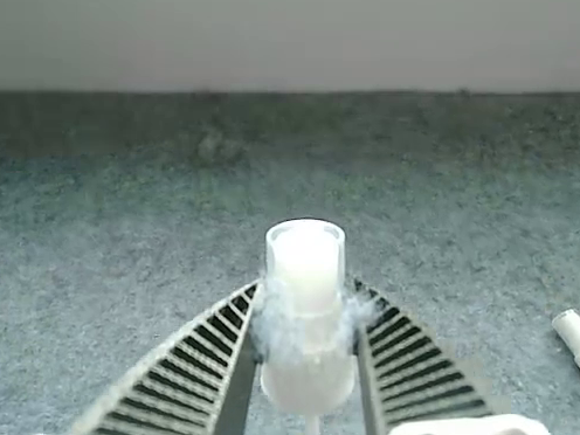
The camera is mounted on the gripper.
If I'm looking through this camera, how far away is the spot at <103, 92>?
Options: 0.49 metres | 0.30 metres
0.49 metres
Tell which is farther away: the spot at <539, 416> or the spot at <382, 161>.
Options: the spot at <382, 161> | the spot at <539, 416>
the spot at <382, 161>
the depth at the spot at <441, 233>?
Options: 1.09 metres | 0.64 metres | 1.86 metres | 0.38 metres
0.38 metres
Compute the depth of the spot at <188, 102> in camera coordinates.
Options: 0.10 metres | 0.48 metres | 0.22 metres
0.48 metres
